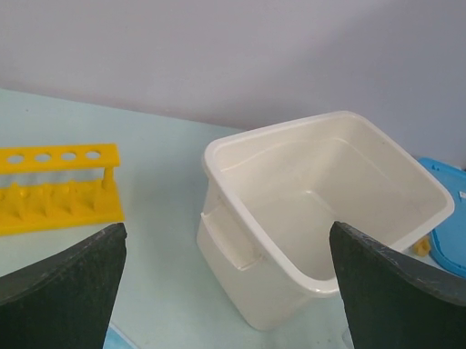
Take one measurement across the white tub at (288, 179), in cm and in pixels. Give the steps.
Actual size ≈ 34.9 cm
Edge pixels: (207, 260), (393, 142)
Size in the image = √((393 - 207)² + (260 - 142)²) = 220 px
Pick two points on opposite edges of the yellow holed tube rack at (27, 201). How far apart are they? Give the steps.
Actual size ≈ 11.5 cm
Edge pixels: (24, 148), (30, 231)
Size in the image = √((30 - 24)² + (231 - 148)²) = 83 px
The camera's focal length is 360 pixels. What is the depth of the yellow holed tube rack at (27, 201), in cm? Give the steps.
Depth = focal length × actual size / size in the image = 360 × 11.5 / 83 = 49.9 cm
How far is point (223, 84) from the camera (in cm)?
70.7
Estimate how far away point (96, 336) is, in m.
0.118
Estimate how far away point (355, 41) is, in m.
0.660
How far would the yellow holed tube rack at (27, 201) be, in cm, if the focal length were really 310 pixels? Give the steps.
Depth = focal length × actual size / size in the image = 310 × 11.5 / 83 = 43.0 cm
